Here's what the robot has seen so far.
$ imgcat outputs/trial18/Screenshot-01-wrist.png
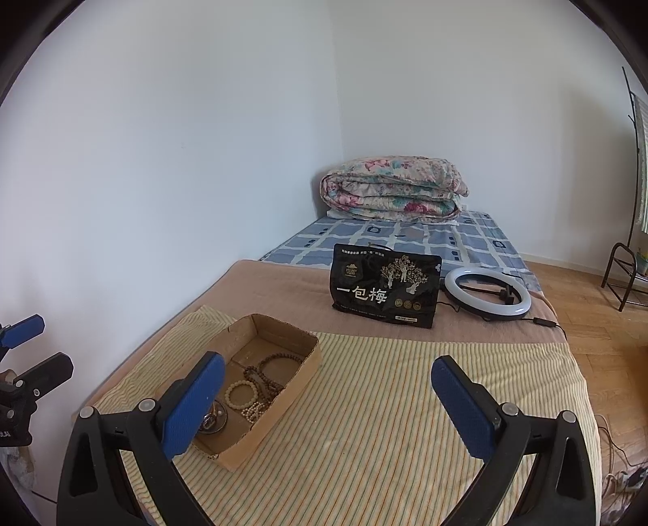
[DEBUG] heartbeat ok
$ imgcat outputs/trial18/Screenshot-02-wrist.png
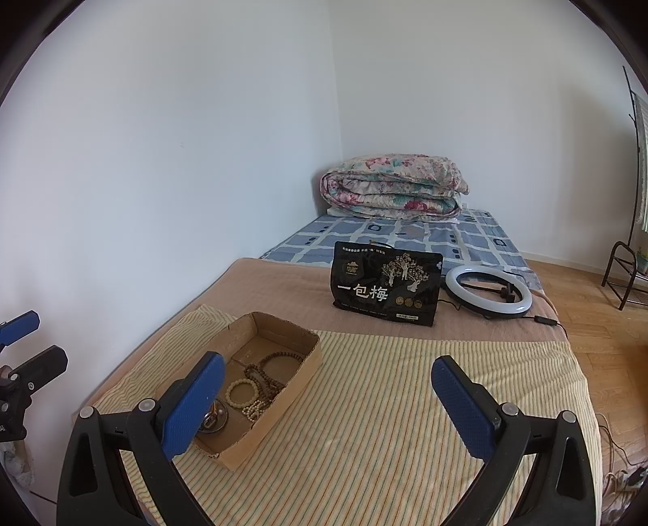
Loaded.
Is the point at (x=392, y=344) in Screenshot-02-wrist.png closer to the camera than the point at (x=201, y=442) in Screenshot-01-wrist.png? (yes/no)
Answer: no
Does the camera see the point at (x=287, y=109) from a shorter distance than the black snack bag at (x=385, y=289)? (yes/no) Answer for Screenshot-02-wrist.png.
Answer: no
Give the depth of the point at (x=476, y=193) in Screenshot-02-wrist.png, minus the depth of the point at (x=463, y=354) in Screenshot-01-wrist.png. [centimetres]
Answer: 94.3 cm
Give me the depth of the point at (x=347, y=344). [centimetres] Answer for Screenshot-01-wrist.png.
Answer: 46.7 cm
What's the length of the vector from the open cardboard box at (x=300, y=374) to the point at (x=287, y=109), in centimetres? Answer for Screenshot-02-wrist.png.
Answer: 106.9 cm
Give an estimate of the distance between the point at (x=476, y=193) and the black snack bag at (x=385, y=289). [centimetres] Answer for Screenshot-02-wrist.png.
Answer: 134.1 cm
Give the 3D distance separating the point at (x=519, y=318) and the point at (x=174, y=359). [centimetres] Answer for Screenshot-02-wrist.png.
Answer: 77.6 cm
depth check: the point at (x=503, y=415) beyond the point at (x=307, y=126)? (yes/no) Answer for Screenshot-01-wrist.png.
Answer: no
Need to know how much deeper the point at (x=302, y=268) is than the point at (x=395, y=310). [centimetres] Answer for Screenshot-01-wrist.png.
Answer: 26.7 cm
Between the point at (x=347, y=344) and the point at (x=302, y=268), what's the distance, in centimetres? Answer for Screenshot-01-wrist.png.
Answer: 35.9 cm
